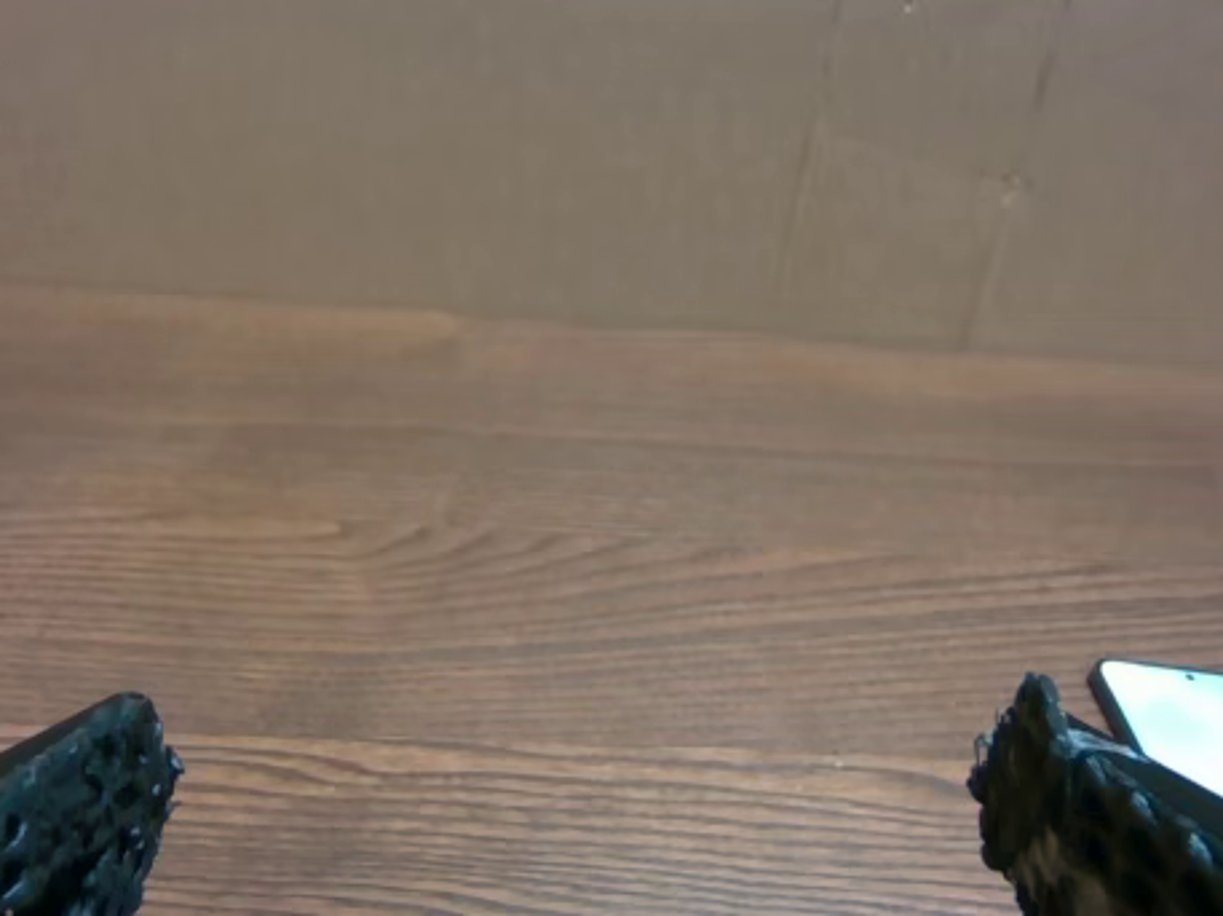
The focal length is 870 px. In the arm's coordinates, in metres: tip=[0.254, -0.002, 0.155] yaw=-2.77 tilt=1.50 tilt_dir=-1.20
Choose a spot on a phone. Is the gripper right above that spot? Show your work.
Phone: at (1218, 724)
Where the gripper would land: below the picture
Offset right in the picture ≈ 0.252 m
Offset up in the picture ≈ 0.162 m
Picture right, in the arm's axes = (cos(yaw), sin(yaw)) = (cos(-2.77), sin(-2.77)) = (-0.932, -0.363)
Picture up, in the arm's axes = (-sin(yaw), cos(yaw)) = (0.363, -0.932)
Move = offset right * picture right + offset up * picture up = 0.252 * (-0.932, -0.363) + 0.162 * (0.363, -0.932) = (-0.176, -0.242) m
New position = tip + move = (0.254, -0.002) + (-0.176, -0.242) = (0.078, -0.244) m
Length of the move = sqrt((-0.176)^2 + (-0.242)^2) = 0.299 m
Lined up (within 0.02 m)? 0.299 >= 0.02, so no
